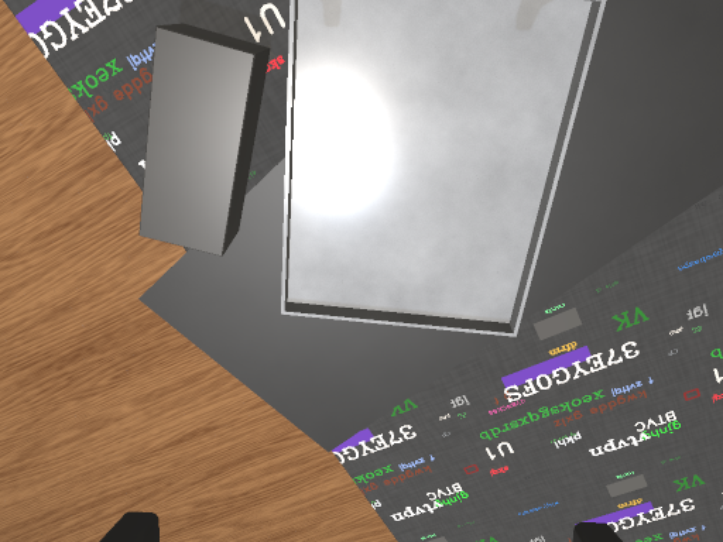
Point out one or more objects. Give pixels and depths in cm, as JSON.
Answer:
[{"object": "tray", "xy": [425, 155], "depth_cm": 40.1}, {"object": "box", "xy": [199, 136], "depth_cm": 35.0}]

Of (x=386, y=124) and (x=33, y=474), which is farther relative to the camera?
(x=33, y=474)

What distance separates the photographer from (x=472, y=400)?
50.8 cm

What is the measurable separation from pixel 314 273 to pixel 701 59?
324 mm

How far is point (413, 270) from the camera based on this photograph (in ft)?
1.457

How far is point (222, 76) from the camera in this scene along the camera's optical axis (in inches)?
13.12

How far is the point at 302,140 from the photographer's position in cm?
39.9

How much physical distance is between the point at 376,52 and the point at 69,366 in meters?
1.622

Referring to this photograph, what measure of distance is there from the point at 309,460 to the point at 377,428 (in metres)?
1.356

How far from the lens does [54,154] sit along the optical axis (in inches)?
52.66

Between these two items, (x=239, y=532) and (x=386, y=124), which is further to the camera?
(x=239, y=532)

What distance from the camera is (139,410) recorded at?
170.5 centimetres

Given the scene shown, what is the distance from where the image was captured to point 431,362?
19.25 inches

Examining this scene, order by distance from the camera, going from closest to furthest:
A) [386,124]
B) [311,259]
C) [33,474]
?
[386,124] → [311,259] → [33,474]

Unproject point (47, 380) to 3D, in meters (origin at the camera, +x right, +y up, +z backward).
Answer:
(-0.986, -0.344, -1.663)

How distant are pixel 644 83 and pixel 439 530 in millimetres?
487

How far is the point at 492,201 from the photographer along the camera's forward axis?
41.5cm

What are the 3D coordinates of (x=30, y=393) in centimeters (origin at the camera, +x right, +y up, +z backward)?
(-105.5, -38.9, -168.8)
